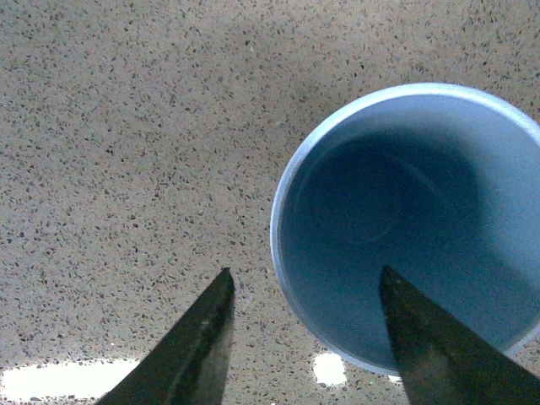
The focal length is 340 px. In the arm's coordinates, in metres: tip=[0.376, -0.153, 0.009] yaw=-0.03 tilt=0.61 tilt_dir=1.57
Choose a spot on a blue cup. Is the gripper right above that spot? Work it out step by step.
Blue cup: pixel (417, 180)
Spot straight below the gripper: (299, 278)
Error right in the image ≈ 0.063 m
Error up in the image ≈ 0.042 m
Image right, in the arm's axes = (cos(yaw), sin(yaw)) = (cos(-0.03), sin(-0.03)) = (1.000, -0.030)
Image up, in the arm's axes = (-sin(yaw), cos(yaw)) = (0.030, 1.000)
Move = error right × image right + error up × image up = 0.063 × (1.000, -0.030) + 0.042 × (0.030, 1.000) = (0.064, 0.040) m
Target = tip + move = (0.376, -0.153) + (0.064, 0.040) = (0.440, -0.113) m
Length of the move = √(0.064² + 0.040²) = 0.075 m
Lined up (within 0.02 m)? 0.075 ≥ 0.02, so no
